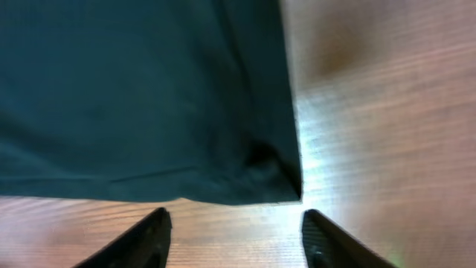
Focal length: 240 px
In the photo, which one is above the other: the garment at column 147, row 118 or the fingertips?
the garment at column 147, row 118
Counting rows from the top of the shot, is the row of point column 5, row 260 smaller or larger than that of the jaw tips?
larger
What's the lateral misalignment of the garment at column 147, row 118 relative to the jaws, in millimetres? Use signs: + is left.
57
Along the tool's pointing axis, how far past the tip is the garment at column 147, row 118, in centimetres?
7.2
